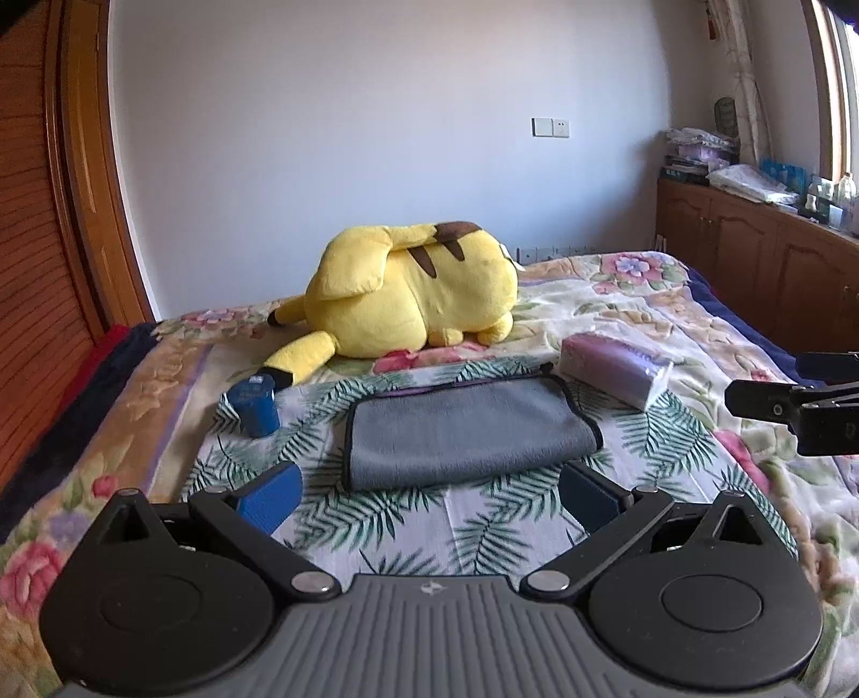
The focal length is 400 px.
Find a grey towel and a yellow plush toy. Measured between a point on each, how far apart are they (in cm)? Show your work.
Grey towel: at (466, 432), depth ≈ 46.6 cm
Yellow plush toy: at (386, 289), depth ≈ 64.4 cm
Gap across the image ≈ 23.7 cm
Depth gap = 64.4 - 46.6 = 17.8 cm
Total distance = sqrt(gap across the image^2 + depth gap^2) = sqrt(23.7^2 + 17.8^2) = 29.6 cm
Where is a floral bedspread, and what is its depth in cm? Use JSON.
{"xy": [150, 437], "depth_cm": 48.9}
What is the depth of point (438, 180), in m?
1.490
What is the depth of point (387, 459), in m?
0.422
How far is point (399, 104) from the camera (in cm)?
131.1
